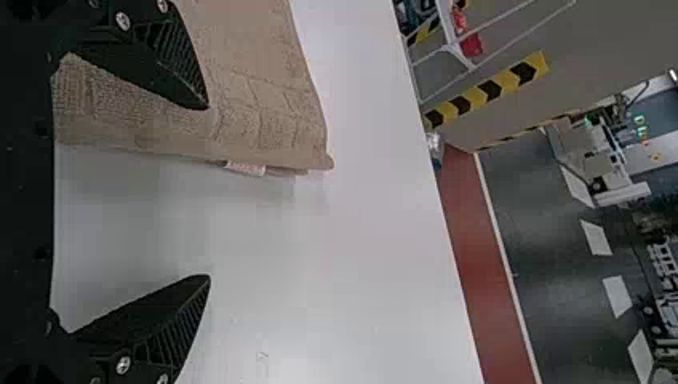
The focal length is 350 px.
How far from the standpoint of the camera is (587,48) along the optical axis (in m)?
1.73

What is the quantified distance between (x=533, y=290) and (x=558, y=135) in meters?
3.89

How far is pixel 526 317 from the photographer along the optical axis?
282.3 centimetres

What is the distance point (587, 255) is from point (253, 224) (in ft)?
20.29

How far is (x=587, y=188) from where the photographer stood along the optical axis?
23.848ft

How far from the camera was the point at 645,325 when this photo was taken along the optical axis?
21.037 feet

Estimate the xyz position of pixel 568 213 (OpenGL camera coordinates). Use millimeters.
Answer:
(3329, -343, -5116)

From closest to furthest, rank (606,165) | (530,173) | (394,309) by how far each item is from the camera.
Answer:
(394,309), (530,173), (606,165)

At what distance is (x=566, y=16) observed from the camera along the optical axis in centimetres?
174.9

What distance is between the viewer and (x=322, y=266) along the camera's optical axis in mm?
262

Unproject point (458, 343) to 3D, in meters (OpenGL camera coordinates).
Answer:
(0.113, -0.152, -0.344)

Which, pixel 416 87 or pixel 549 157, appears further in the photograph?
pixel 549 157

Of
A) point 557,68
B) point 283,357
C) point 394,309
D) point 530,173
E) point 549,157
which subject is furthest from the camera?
point 549,157

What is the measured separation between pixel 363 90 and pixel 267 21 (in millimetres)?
132

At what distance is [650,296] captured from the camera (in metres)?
7.83

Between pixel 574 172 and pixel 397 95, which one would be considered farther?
pixel 574 172

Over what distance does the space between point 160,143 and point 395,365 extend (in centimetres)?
23.7

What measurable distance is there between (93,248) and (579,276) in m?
5.36

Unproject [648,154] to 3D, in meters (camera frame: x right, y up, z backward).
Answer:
(8.720, 1.035, -9.861)

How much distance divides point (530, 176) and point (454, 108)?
261.3 centimetres

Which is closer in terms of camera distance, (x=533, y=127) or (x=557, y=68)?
(x=557, y=68)

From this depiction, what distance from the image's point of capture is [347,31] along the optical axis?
0.39 m

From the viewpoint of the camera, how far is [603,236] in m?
6.58
